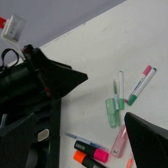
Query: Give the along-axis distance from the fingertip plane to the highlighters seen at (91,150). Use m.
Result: 0.061 m
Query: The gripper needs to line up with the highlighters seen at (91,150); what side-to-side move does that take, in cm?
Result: right: 2.6 cm
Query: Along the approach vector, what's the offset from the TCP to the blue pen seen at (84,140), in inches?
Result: 3.7 in
